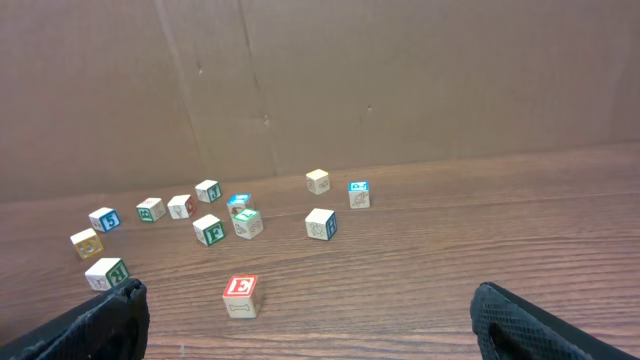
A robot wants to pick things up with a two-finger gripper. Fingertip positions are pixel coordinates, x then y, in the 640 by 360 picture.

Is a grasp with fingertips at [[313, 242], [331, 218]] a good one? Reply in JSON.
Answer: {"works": true}

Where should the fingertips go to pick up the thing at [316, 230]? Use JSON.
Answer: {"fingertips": [[320, 242], [341, 220]]}

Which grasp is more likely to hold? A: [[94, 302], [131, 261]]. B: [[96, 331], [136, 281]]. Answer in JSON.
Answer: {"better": "A", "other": "misses"}

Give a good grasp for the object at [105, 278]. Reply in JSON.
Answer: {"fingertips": [[84, 294], [136, 266]]}

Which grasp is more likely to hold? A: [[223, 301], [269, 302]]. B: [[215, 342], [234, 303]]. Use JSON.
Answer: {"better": "A", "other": "finger_hits_object"}

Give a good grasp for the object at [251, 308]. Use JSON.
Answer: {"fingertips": [[215, 321], [266, 281]]}

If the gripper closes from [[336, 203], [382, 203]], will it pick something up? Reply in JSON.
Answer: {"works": true}

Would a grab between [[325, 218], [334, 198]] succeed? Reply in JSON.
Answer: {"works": false, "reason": "misses"}

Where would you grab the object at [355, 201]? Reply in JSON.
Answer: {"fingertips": [[340, 200], [380, 203]]}

